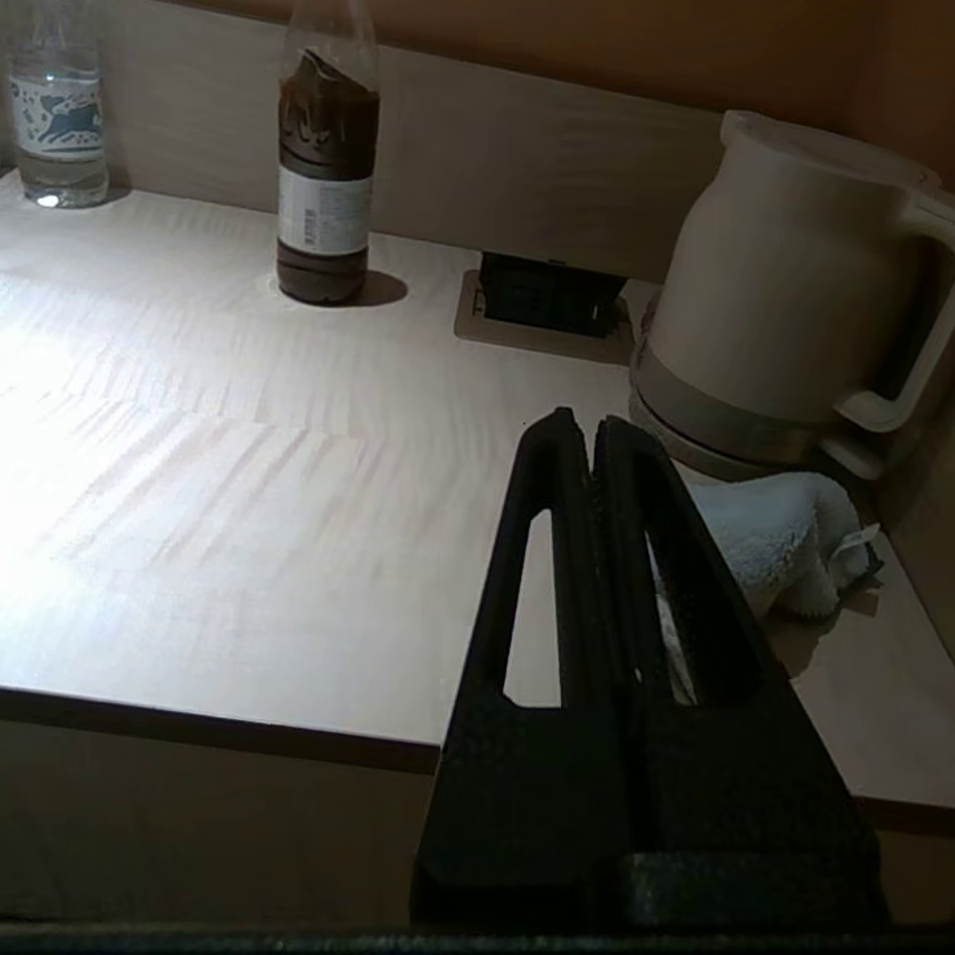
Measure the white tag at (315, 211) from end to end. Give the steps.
Real span: about 5.9 cm
Edge pixels: (279, 209), (368, 214)
Span in pixels = sqrt((368 - 279)^2 + (214 - 209)^2) = 89 px
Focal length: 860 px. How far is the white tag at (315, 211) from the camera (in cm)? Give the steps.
Distance = focal length * real span / span in pixels = 860 * 5.9 / 89 = 57.0 cm
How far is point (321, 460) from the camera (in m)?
0.466
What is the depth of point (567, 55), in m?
0.677
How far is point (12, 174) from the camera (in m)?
0.704
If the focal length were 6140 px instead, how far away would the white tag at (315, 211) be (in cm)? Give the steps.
Distance = focal length * real span / span in pixels = 6140 * 5.9 / 89 = 407.0 cm
